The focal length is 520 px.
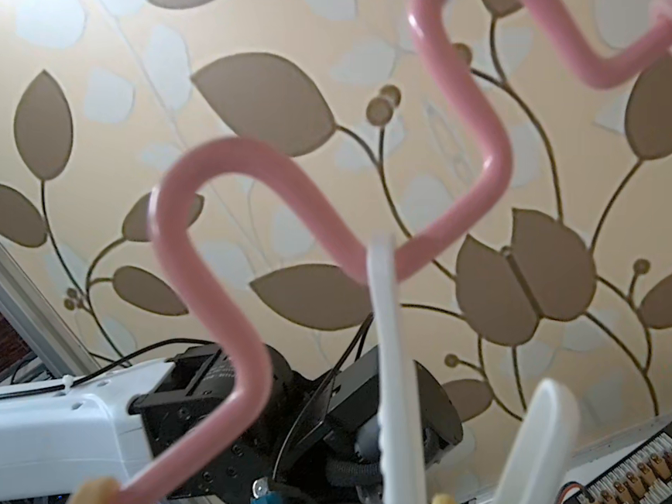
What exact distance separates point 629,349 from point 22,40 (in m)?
0.742

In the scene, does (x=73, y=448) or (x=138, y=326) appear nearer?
(x=73, y=448)

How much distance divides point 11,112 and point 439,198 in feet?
1.646

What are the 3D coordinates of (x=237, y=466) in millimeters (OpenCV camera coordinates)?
(-54, 114, 303)

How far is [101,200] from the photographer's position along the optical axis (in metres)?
0.662

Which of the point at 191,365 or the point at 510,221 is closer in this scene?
the point at 191,365

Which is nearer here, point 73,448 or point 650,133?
point 73,448

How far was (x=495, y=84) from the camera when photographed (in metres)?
0.499

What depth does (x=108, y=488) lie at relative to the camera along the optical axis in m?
0.100

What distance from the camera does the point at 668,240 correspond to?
50.0cm

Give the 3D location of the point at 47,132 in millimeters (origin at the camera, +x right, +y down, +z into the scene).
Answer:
(-326, -128, 650)

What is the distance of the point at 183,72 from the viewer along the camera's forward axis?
0.581m

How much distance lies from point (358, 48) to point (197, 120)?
0.194 metres

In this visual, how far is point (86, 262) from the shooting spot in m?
0.700

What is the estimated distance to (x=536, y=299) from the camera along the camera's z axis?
0.557 m

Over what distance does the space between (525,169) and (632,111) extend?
11.1 cm

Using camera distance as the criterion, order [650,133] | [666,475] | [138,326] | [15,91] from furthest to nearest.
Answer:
[138,326]
[15,91]
[650,133]
[666,475]

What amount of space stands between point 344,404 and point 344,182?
1.014 ft

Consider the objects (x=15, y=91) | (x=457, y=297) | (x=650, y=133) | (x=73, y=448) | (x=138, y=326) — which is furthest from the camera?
(x=138, y=326)

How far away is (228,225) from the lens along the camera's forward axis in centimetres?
62.7

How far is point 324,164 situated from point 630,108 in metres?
0.312

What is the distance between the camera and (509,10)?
47.5 centimetres

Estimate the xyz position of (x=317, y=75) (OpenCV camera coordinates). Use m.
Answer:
(-0.015, -0.168, 0.544)
